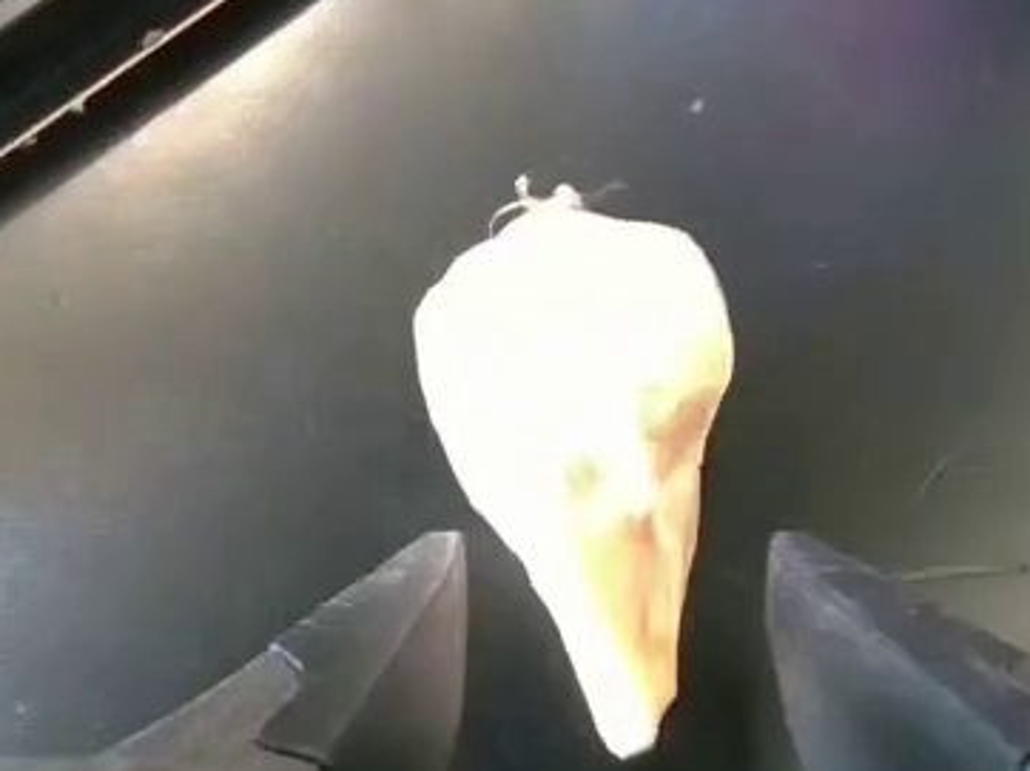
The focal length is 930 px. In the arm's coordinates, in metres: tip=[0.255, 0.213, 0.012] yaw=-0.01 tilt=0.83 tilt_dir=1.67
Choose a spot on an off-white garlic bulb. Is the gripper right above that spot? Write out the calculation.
Off-white garlic bulb: at (581, 413)
Spot straight below the gripper: (628, 580)
Gap right in the image ~ -0.004 m
Gap up in the image ~ 0.013 m
Image right, in the arm's axes = (cos(yaw), sin(yaw)) = (cos(-0.01), sin(-0.01)) = (1.000, -0.010)
Image up, in the arm's axes = (-sin(yaw), cos(yaw)) = (0.010, 1.000)
Move = gap right * image right + gap up * image up = -0.004 * (1.000, -0.010) + 0.013 * (0.010, 1.000) = (-0.004, 0.013) m
New position = tip + move = (0.255, 0.213) + (-0.004, 0.013) = (0.251, 0.226) m
Length of the move = sqrt((-0.004)**2 + 0.013**2) = 0.014 m
Lined up (within 0.02 m)? 0.014 < 0.02, so yes
